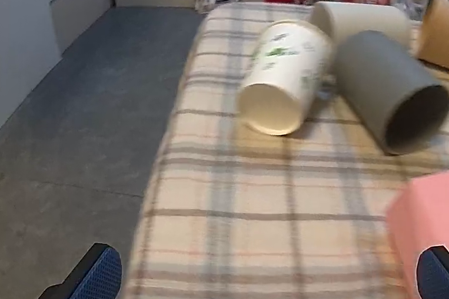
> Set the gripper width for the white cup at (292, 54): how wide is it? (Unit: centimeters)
Just about 5.6 cm.
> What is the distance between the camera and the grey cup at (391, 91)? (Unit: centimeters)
Roughly 25.8 cm.
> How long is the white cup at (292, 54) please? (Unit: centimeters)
Approximately 10.1 cm.
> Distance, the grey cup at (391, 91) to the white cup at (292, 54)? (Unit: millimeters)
It comes to 81 mm.
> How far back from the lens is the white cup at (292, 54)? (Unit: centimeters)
It's roughly 27.8 cm from the lens.
